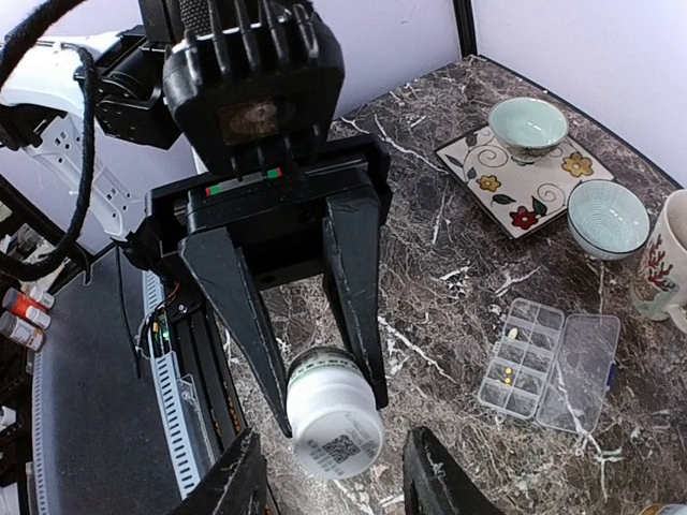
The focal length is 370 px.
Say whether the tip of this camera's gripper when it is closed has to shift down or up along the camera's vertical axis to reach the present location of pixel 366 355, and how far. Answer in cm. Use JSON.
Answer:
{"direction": "up", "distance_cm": 1.9}

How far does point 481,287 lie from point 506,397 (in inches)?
5.42

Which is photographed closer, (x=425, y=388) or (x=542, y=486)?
(x=542, y=486)

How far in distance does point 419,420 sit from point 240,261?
31.8 centimetres

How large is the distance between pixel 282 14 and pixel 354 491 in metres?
0.406

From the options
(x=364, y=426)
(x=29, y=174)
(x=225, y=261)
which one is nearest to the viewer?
(x=364, y=426)

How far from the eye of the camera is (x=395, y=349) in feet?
1.361

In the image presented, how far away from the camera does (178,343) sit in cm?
51.4

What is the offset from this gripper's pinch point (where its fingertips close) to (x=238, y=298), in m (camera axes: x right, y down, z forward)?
(-0.032, -0.038, 0.026)

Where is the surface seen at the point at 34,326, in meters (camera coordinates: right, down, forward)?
(-0.674, 0.154, 0.632)

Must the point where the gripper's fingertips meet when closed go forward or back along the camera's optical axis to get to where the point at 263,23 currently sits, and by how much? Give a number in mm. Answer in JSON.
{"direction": "back", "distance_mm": 36}

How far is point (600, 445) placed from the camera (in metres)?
0.275

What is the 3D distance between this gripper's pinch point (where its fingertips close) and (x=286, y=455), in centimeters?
33.9

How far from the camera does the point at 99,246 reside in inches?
28.39

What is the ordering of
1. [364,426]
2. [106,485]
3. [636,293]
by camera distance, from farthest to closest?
[106,485] → [636,293] → [364,426]

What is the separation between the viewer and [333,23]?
603 millimetres

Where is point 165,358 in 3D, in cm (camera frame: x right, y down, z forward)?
(-25.5, 15.3, 50.6)

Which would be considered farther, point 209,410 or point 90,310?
point 90,310

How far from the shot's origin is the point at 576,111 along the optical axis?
0.535 meters

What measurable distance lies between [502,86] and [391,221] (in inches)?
15.29

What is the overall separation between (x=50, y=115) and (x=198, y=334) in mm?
361

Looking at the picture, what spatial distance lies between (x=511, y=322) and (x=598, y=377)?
12.3cm

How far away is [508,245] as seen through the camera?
1.438ft

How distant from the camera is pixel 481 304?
0.409m

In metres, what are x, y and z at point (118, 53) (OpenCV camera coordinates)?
(-0.142, -0.135, 0.188)

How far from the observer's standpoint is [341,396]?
0.314 feet

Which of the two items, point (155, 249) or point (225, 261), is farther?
point (155, 249)
